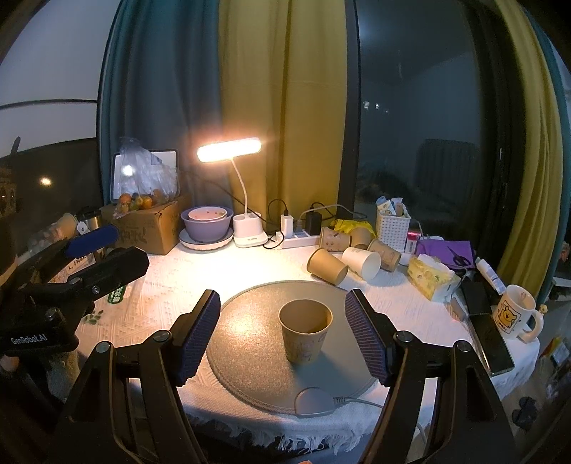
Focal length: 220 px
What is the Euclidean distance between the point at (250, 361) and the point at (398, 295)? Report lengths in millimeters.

342 millimeters

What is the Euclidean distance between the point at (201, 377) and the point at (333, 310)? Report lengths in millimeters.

271 millimeters

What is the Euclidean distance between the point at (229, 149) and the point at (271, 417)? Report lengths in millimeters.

526 millimeters

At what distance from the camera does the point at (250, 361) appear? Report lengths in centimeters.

28.9 centimeters

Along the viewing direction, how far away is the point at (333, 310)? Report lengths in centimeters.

40.2 centimeters

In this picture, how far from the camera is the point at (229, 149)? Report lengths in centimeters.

48.3 centimeters

